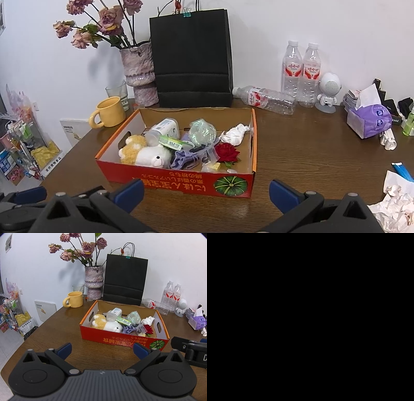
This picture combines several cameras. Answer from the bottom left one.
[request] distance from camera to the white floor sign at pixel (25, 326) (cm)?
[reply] 114.5 cm
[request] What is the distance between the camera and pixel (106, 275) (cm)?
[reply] 55.7 cm
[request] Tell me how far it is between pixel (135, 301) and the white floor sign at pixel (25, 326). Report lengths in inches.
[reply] 59.8 in
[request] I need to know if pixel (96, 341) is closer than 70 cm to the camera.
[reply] yes
